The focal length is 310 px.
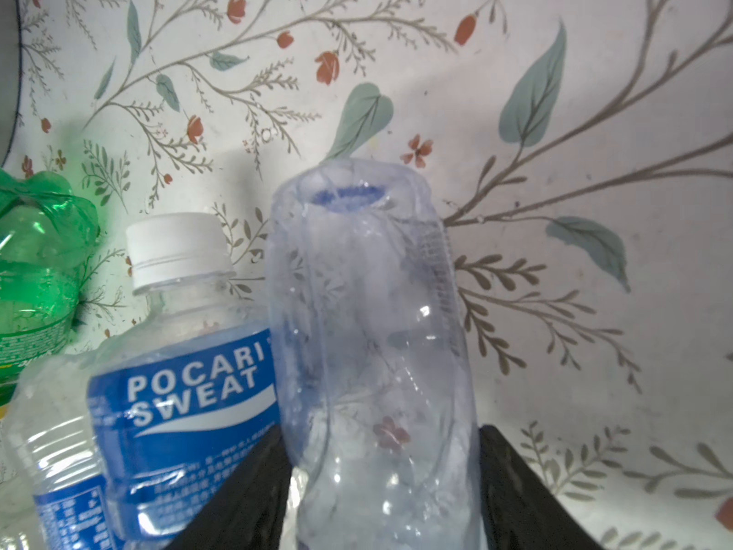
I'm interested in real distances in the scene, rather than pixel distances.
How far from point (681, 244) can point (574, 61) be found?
2.26 inches

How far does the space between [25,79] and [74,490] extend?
256mm

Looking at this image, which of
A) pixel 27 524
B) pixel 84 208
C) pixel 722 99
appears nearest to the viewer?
pixel 722 99

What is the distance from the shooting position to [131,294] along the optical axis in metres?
0.196

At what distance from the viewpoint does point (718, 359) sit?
7.9 cm

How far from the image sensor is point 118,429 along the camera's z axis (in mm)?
93

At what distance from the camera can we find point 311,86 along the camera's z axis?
4.95 inches

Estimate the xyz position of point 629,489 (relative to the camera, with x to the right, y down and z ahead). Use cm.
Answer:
(8.2, 6.2, 9.2)

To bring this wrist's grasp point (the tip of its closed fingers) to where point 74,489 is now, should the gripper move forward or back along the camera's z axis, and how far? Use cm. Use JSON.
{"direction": "forward", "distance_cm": 3.0}

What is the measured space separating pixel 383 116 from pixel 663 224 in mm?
94

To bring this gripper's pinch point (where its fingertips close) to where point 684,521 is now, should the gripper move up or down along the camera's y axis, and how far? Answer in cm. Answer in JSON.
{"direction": "down", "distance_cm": 1.9}

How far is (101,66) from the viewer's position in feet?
0.608

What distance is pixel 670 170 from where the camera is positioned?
8.0cm

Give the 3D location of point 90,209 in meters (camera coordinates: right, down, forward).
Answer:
(-0.162, -0.036, 0.190)

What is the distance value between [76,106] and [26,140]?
0.069 metres

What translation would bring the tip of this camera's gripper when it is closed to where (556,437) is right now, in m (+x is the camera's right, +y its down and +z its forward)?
(0.057, 0.001, 0.003)

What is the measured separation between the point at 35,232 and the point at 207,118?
11.1 cm

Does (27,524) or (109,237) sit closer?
(27,524)

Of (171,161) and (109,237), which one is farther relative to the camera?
(109,237)

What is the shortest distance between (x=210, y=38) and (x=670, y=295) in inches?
8.02

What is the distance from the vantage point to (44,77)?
0.700ft

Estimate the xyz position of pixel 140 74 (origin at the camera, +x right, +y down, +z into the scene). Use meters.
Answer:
(-0.121, -0.101, 0.171)

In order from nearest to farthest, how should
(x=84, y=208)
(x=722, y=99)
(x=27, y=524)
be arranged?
(x=722, y=99) → (x=27, y=524) → (x=84, y=208)

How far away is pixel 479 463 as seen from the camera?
0.094 metres

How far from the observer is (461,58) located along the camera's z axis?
100mm

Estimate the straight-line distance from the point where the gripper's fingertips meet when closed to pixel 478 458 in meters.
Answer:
0.030

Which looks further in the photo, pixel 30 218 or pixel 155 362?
pixel 30 218
